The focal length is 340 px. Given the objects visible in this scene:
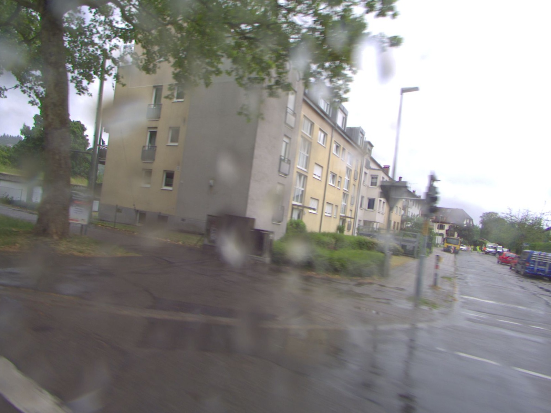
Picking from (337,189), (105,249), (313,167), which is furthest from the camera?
(337,189)

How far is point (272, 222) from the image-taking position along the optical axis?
1949cm

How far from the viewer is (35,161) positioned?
179 feet

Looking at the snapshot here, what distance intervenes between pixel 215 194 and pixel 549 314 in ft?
46.4

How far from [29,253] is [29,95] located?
8.84 m

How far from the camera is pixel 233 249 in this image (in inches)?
468

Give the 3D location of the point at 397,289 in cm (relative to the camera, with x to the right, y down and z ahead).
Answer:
(379, 249, 1062)

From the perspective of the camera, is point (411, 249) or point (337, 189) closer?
point (411, 249)

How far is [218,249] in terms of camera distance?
40.0 ft

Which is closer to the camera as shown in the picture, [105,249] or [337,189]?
[105,249]

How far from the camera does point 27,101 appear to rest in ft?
41.6

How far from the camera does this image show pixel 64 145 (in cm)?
808

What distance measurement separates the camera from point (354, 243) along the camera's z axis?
2442 centimetres

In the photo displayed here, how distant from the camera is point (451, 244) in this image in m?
57.9

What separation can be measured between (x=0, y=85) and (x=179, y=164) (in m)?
10.3

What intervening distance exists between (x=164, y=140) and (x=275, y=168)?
8.03 meters

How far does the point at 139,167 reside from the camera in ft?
74.7

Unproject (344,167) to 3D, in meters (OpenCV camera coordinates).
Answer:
(6.82, -3.67, 34.06)

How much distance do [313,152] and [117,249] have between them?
65.3 ft

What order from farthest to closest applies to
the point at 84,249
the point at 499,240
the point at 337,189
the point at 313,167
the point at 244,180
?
1. the point at 499,240
2. the point at 337,189
3. the point at 313,167
4. the point at 244,180
5. the point at 84,249

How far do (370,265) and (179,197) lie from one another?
11.5 metres

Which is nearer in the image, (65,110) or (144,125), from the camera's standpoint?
(65,110)

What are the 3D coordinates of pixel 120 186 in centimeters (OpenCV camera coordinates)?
(-1090, -139, 2349)
